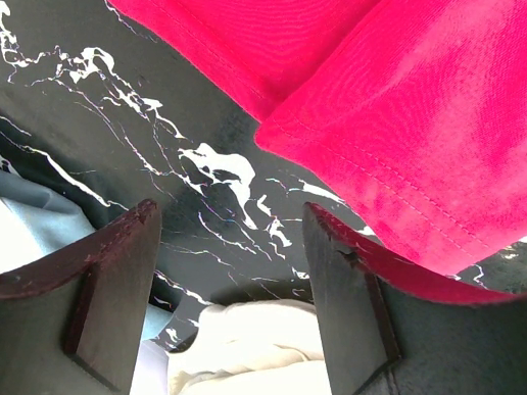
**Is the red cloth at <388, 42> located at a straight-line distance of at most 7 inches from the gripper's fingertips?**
Yep.

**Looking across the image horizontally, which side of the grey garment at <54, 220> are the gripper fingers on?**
Right.

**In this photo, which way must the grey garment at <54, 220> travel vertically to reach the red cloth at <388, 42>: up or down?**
Up.

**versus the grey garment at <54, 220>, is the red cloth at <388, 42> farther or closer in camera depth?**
Closer.

